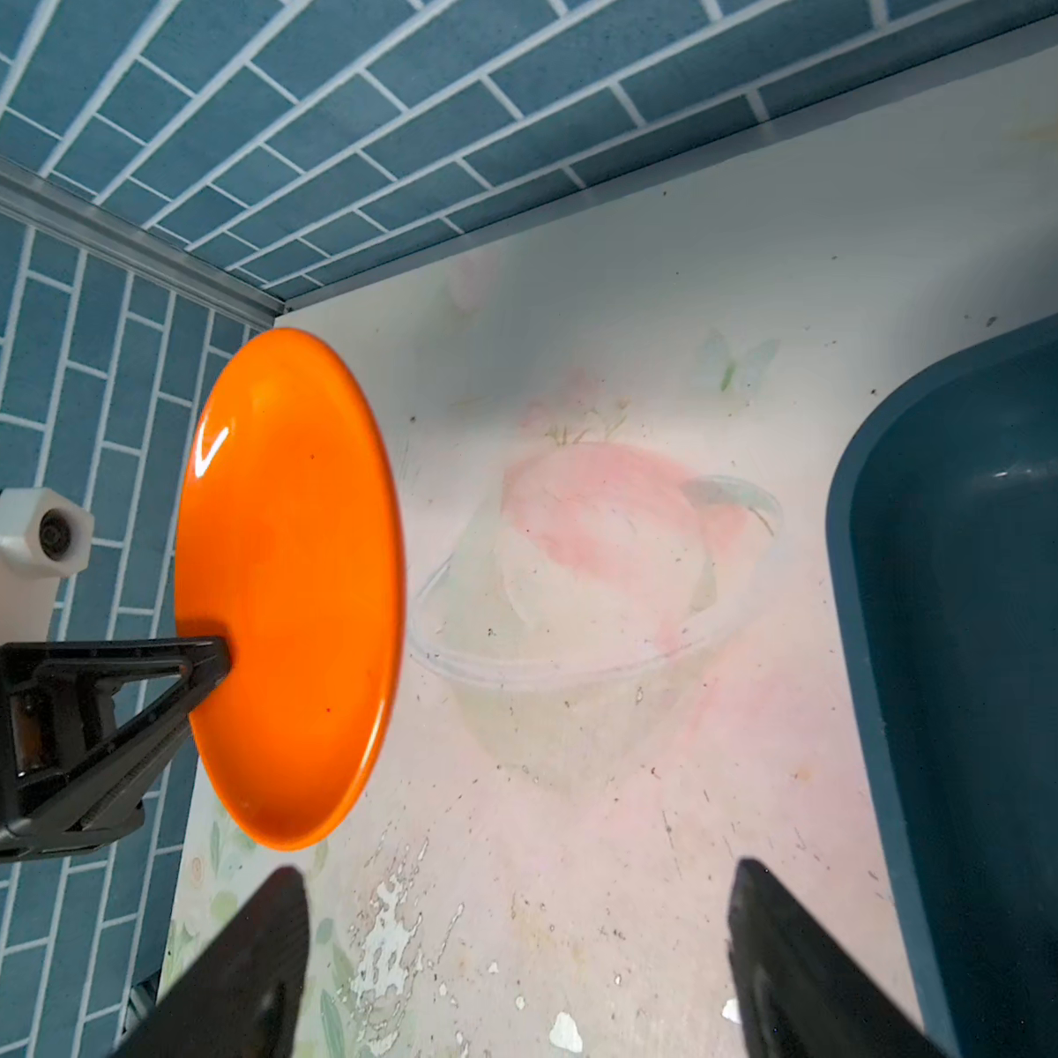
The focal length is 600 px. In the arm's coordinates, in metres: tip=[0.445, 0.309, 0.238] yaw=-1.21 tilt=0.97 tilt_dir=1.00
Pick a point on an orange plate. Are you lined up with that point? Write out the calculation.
Orange plate: at (290, 545)
Going straight down, the gripper lands at: (834, 784)
Error right in the picture ≈ -0.119 m
Error up in the picture ≈ 0.080 m
Picture right, in the arm's axes = (cos(yaw), sin(yaw)) = (cos(-1.21), sin(-1.21)) = (0.353, -0.936)
Picture up, in the arm's axes = (-sin(yaw), cos(yaw)) = (0.936, 0.353)
Move = error right × picture right + error up × picture up = -0.119 × (0.353, -0.936) + 0.080 × (0.936, 0.353) = (0.033, 0.140) m
New position = tip + move = (0.445, 0.309) + (0.033, 0.140) = (0.478, 0.449) m
Distance to move = √(0.033² + 0.140²) = 0.144 m
Lined up (within 0.02 m)? 0.144 ≥ 0.02, so no
